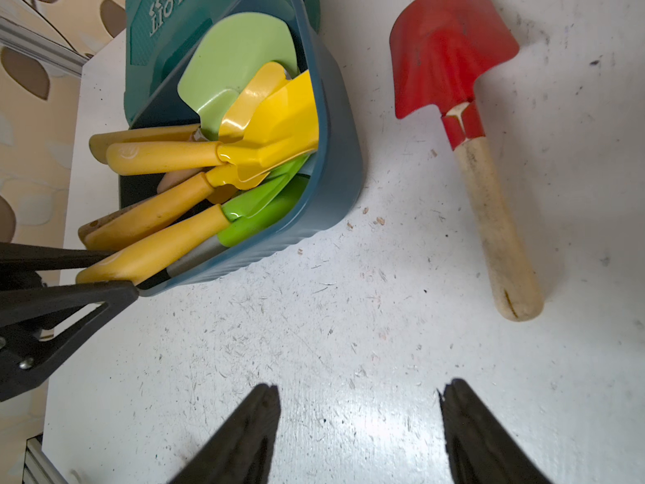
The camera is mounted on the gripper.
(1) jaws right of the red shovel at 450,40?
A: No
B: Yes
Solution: A
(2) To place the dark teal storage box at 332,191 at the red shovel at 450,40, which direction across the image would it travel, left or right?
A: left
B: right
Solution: B
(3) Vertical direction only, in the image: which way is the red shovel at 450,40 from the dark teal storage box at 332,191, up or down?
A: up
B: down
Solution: A
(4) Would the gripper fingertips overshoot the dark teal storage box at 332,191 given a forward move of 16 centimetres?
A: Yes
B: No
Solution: A
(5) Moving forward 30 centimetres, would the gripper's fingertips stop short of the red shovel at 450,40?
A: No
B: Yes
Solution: A
